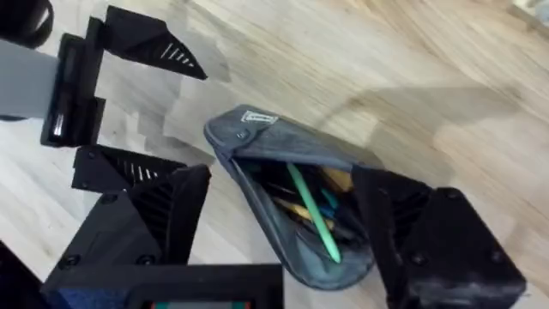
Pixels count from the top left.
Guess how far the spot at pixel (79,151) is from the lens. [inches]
11.7

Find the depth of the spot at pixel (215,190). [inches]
16.1

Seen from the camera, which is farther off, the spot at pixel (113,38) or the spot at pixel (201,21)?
spot at pixel (201,21)

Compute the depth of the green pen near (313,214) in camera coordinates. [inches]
12.8

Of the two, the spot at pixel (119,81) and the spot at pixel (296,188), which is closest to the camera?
spot at pixel (296,188)

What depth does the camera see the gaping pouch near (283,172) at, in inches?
13.5

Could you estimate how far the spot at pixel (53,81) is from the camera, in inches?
10.7

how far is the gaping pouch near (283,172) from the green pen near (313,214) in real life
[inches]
2.2

